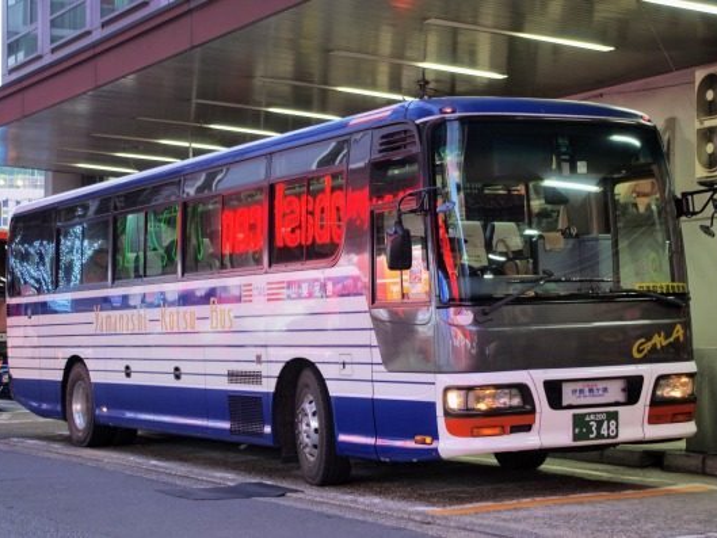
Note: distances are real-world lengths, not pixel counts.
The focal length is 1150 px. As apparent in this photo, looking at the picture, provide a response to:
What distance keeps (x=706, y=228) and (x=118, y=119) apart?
13.6 metres

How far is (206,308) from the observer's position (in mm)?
12324

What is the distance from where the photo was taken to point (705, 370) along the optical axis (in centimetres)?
1153

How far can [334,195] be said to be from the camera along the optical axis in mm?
10388

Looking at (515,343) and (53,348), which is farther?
(53,348)

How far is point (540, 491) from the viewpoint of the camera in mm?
9992

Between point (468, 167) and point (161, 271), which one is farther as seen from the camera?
point (161, 271)

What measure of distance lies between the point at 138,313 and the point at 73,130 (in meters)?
9.16

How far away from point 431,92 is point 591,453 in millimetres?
7812

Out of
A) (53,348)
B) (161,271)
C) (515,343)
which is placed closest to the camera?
(515,343)

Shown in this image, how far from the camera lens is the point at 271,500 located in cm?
983

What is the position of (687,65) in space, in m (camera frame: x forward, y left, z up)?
(15.47, -4.45, 2.74)

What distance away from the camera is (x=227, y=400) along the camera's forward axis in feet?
39.1

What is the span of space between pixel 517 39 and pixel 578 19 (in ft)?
4.33

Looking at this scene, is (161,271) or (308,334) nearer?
(308,334)

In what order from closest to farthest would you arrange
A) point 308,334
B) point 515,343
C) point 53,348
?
point 515,343 < point 308,334 < point 53,348

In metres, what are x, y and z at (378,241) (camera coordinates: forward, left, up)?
(9.78, -0.17, 0.23)

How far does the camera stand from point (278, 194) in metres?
11.2

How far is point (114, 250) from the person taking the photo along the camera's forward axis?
14.5 metres

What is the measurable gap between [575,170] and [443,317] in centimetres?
172

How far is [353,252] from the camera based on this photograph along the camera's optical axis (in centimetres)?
1003

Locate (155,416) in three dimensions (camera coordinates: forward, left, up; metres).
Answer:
(13.46, 2.37, -1.72)

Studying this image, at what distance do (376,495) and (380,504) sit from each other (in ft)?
1.85
